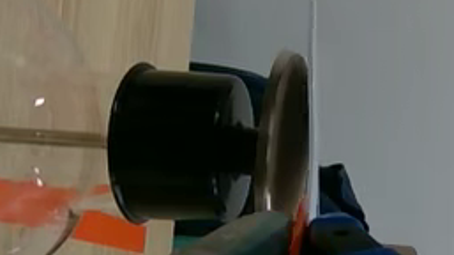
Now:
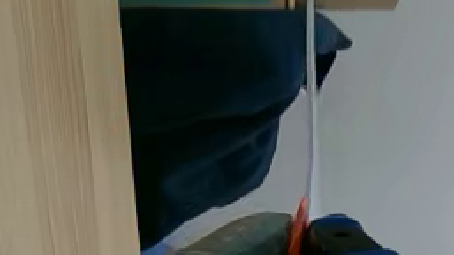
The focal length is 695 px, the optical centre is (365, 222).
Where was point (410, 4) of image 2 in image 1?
out of view
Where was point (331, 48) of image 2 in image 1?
out of view
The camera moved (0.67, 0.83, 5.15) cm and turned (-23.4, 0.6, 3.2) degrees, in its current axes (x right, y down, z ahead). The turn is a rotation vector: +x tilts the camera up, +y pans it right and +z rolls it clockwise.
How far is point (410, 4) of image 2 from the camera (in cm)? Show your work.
Match in image 1: out of view, so can't triangulate
Depth by eye: about 119.6 cm
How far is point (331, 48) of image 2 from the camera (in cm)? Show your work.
Match in image 1: out of view, so can't triangulate
Depth by eye: about 67.7 cm
